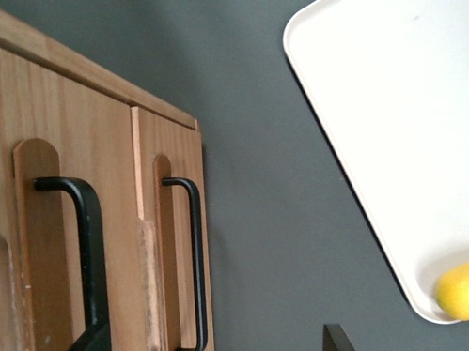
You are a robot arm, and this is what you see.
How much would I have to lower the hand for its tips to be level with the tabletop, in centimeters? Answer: 29.2 cm
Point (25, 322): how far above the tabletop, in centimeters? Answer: 28.9 cm
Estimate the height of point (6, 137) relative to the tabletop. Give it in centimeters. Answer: 28.7 cm
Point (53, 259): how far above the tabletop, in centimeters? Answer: 26.9 cm
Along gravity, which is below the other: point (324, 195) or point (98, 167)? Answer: point (324, 195)
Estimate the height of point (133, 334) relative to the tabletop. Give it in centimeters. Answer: 18.9 cm
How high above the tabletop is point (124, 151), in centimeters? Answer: 17.7 cm
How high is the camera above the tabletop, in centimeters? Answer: 43.5 cm
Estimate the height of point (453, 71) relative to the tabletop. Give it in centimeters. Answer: 0.0 cm
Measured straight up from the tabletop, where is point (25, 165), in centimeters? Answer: 28.1 cm
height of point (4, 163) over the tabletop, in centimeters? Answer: 29.0 cm
